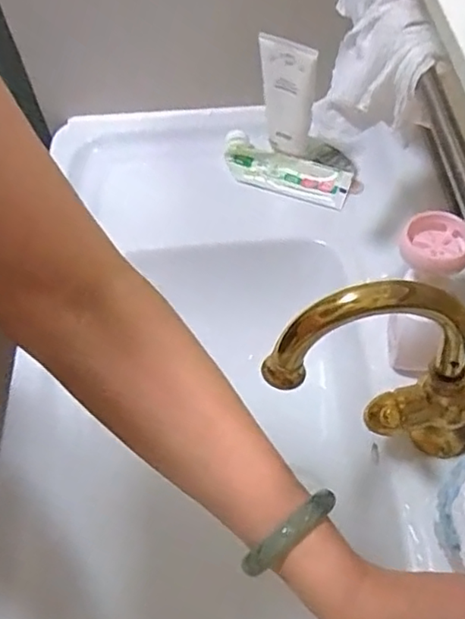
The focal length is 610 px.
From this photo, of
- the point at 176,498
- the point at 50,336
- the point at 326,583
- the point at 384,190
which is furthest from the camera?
the point at 384,190

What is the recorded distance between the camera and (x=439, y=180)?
0.69 metres

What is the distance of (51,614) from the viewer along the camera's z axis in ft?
1.68

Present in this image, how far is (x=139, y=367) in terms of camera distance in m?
0.34

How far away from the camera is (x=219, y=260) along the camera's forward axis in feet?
2.67

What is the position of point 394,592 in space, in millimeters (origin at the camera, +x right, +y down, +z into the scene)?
(89, 155, 316)

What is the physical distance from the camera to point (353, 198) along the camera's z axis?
0.79 m

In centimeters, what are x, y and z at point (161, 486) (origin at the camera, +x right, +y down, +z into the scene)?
(-7.3, 18.8, 64.5)

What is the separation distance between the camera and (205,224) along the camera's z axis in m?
0.83

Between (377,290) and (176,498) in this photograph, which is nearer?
(377,290)

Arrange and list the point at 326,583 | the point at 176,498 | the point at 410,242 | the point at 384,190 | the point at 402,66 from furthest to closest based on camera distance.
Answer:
the point at 384,190, the point at 176,498, the point at 410,242, the point at 402,66, the point at 326,583

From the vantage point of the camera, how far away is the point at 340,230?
76.6cm

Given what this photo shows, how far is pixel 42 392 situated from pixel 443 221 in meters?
0.42

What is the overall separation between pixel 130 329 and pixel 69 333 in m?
0.03

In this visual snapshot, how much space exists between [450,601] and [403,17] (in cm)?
44.3

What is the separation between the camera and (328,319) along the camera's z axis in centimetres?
44.3

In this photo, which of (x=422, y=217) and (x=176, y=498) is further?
(x=176, y=498)

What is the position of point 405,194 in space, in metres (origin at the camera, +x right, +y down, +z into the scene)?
(0.212, -0.140, 0.732)

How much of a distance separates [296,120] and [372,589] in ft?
1.92

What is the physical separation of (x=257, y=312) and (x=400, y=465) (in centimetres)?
29.6

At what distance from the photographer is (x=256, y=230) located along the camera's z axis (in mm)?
809

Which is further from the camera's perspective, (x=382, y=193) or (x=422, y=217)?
(x=382, y=193)

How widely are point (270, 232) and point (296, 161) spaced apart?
0.10 meters
